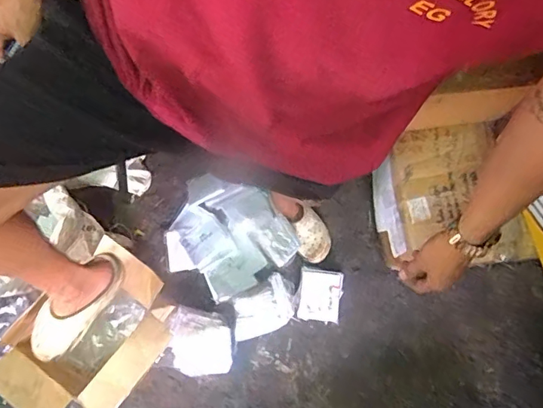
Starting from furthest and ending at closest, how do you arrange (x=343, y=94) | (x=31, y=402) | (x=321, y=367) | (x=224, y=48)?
(x=321, y=367), (x=31, y=402), (x=343, y=94), (x=224, y=48)

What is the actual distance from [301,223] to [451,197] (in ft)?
1.430

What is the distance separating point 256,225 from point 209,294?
9.74 inches

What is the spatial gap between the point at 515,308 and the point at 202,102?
128.4 cm

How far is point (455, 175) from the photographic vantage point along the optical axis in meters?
1.114

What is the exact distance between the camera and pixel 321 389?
1345 millimetres

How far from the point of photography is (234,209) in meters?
1.414

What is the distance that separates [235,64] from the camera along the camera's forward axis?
0.419 metres

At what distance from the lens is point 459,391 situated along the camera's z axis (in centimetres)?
135.9

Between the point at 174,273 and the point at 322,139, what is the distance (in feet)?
3.231

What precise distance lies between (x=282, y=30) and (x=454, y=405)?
1322mm

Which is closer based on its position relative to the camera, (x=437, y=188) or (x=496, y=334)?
(x=437, y=188)

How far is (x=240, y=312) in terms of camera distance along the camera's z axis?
50.90 inches

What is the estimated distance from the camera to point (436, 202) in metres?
1.128

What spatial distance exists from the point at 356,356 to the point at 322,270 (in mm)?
258

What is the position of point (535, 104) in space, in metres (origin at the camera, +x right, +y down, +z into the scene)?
(0.249, -0.094, 0.453)

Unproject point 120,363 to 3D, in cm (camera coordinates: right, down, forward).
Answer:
(-33.2, 35.0, 105.5)

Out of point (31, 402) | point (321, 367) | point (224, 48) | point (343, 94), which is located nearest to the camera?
point (224, 48)

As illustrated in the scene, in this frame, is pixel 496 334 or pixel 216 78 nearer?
pixel 216 78

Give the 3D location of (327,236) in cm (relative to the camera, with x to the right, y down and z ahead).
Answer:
(16.2, 9.4, 138.5)

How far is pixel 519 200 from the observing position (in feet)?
1.749

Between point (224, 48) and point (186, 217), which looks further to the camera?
point (186, 217)

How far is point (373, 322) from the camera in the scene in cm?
138.4
